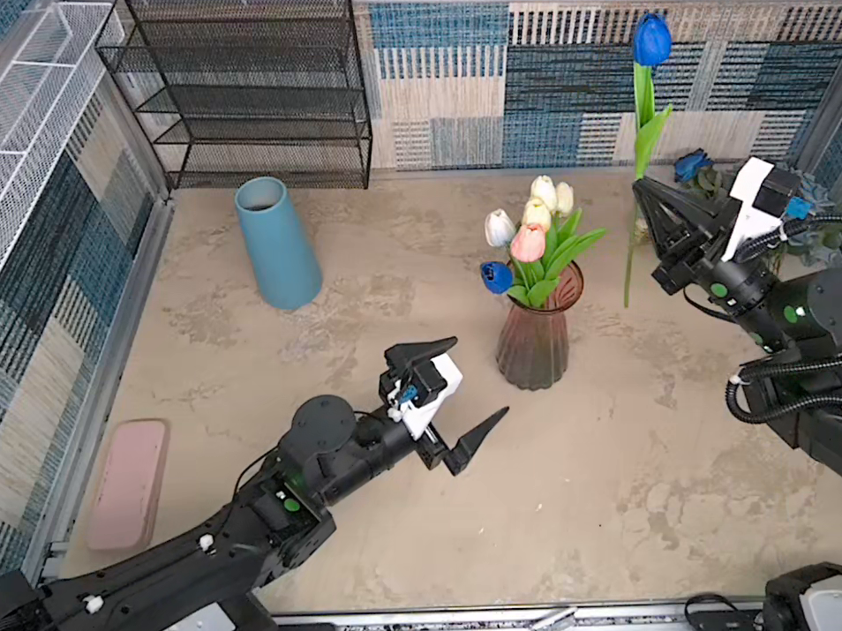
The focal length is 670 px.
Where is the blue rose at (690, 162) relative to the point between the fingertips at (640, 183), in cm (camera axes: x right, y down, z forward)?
23.3, -8.0, 52.6
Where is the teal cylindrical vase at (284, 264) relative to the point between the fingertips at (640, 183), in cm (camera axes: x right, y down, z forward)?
-43.4, 9.3, 30.5
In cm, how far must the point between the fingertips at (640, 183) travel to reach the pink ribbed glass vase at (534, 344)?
37.1
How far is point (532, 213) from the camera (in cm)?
74.8
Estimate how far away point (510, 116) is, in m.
1.20
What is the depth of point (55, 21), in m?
0.91
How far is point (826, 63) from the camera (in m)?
1.12
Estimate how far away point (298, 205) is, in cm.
119.6
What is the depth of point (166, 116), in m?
1.16
